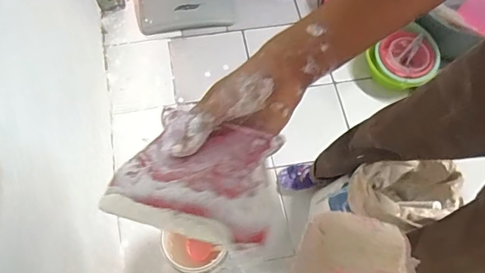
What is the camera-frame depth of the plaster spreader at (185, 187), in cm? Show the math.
Edges: (100, 199), (268, 199)
Actual size parallel to the image plane: about 12.8 cm
Size in pixels = 268 - 100 = 168 px
Focal length: about 420 px
Depth = focal length * actual size / size in pixels = 420 * 12.8 / 168 = 32.0 cm
